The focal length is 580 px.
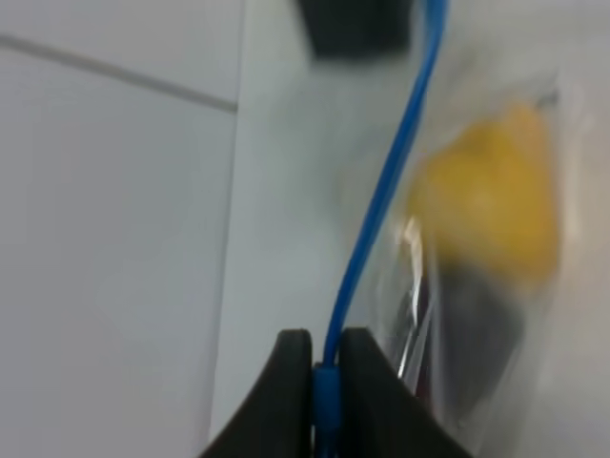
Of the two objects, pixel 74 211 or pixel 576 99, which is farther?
pixel 74 211

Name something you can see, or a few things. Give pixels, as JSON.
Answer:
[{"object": "blue strip", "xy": [380, 200]}]

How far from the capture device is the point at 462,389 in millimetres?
283

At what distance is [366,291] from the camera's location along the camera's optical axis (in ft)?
1.12

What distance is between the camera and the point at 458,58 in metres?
0.31

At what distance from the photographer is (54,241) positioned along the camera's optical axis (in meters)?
0.42

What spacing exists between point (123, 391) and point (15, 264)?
0.12m

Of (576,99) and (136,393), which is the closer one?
(576,99)

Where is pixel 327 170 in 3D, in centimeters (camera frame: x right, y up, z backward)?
(1.5, 3.6, -37.9)

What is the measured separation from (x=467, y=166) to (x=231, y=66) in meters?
0.30

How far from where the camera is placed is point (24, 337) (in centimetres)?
39.5

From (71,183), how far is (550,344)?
350 millimetres

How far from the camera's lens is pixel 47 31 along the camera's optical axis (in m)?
0.47

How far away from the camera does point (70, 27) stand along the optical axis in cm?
47.9

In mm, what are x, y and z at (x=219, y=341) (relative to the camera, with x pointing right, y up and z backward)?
(-68, -94, -472)

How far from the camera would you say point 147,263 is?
1.502 feet

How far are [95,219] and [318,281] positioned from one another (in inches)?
7.31

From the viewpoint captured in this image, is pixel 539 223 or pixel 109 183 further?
pixel 109 183
